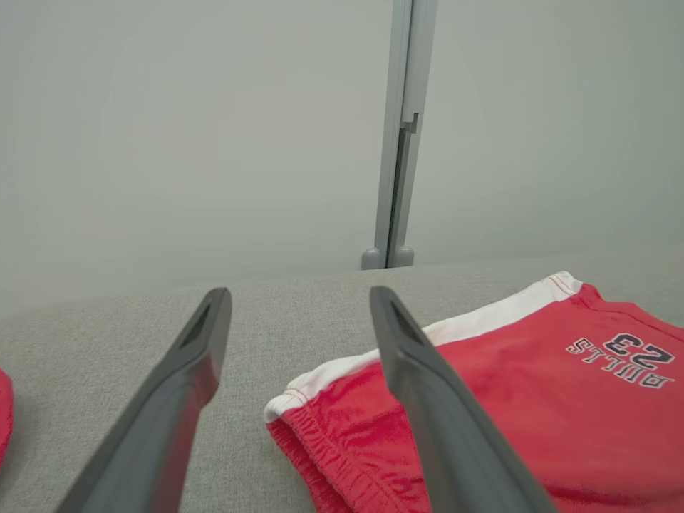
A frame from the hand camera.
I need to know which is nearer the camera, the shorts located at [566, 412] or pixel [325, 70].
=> The shorts located at [566, 412].
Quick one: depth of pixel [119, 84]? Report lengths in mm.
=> 527 mm.
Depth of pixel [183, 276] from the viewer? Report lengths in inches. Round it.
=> 28 in.
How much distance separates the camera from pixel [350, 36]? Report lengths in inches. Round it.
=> 23 in.
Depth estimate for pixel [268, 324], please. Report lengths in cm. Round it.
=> 32 cm.
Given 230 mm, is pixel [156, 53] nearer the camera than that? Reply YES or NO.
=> NO.
